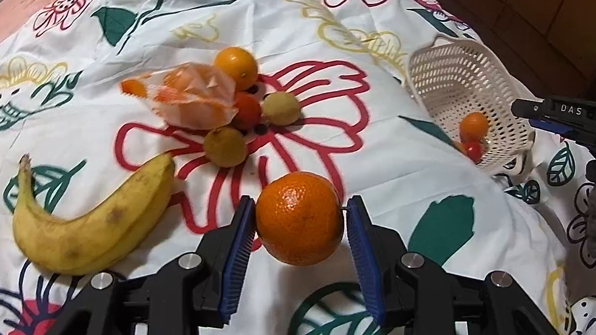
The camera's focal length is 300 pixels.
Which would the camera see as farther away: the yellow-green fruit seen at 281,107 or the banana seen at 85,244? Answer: The yellow-green fruit
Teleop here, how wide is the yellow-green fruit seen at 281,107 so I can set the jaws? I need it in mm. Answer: About 28 mm
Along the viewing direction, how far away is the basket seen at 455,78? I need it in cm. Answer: About 38 cm
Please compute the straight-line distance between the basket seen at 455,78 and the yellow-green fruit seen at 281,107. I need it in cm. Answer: About 29 cm
